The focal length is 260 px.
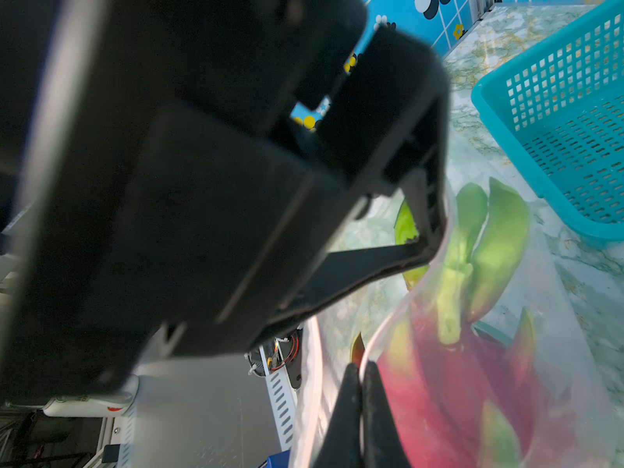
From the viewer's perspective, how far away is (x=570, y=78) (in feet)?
1.016

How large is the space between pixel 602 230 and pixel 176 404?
68.1 centimetres

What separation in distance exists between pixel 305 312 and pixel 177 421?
587mm

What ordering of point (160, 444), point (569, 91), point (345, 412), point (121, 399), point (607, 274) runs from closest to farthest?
point (345, 412), point (607, 274), point (569, 91), point (160, 444), point (121, 399)

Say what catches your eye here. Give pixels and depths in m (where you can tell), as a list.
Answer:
- teal basket [611, 122]: 0.289 m
- dragon fruit [469, 385]

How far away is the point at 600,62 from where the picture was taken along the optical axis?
291mm

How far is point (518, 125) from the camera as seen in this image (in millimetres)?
355

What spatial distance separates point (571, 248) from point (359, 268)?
1.098 feet

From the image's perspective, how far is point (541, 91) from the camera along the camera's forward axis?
0.320m

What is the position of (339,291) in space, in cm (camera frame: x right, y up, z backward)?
(0.9, -1.6, -8.1)

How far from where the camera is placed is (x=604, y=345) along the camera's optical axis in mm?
215

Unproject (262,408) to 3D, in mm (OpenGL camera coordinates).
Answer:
(-72, -250, -424)

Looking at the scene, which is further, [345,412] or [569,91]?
[569,91]

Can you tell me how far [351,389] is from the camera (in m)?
0.077

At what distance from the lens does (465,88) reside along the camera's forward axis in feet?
1.577

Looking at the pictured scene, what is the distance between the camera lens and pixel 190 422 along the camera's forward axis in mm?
502

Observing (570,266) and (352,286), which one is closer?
(352,286)

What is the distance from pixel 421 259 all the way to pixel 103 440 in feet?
2.709
